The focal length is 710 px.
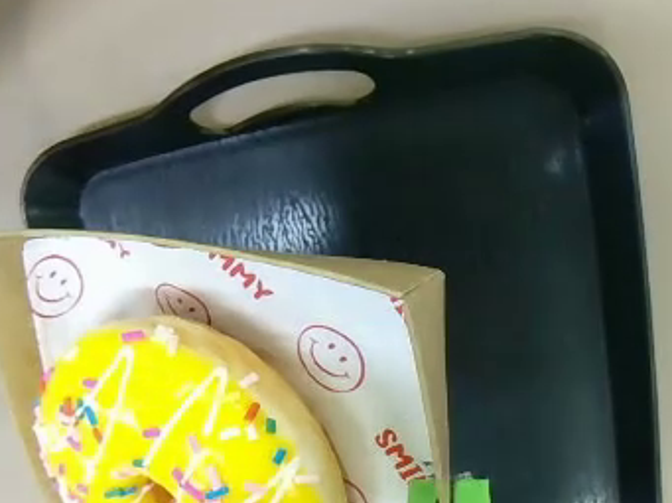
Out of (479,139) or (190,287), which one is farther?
(479,139)

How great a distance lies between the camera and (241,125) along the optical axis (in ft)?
1.066

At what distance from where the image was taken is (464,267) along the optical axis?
32.1 centimetres

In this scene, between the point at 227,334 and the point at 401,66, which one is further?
the point at 401,66

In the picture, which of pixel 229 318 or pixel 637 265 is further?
pixel 637 265

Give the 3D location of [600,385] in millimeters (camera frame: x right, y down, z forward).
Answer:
(126, 63, 321)

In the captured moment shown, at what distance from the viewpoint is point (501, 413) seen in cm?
33.6

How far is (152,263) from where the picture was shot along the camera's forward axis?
0.504 feet

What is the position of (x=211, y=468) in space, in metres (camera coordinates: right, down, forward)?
(-0.028, 0.047, 0.150)

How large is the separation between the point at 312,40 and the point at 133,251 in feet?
0.618

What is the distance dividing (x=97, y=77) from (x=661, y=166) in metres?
0.273

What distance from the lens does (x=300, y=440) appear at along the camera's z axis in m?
0.145

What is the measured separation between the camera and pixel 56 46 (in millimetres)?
346

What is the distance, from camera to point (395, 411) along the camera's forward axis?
0.144 meters

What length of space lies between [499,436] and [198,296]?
23.4 centimetres

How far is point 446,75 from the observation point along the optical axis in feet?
0.957

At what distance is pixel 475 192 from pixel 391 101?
5.5 cm
